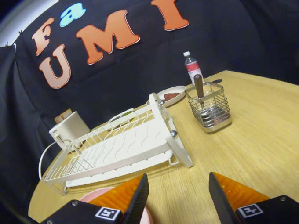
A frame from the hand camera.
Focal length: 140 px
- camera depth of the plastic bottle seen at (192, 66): 58 cm
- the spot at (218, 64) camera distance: 74 cm
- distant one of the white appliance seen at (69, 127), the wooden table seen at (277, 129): The white appliance
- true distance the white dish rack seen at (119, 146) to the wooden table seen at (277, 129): 41 cm
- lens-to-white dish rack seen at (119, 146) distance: 42 cm
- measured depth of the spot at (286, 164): 12 cm
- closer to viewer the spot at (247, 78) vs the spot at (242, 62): The spot at (247, 78)
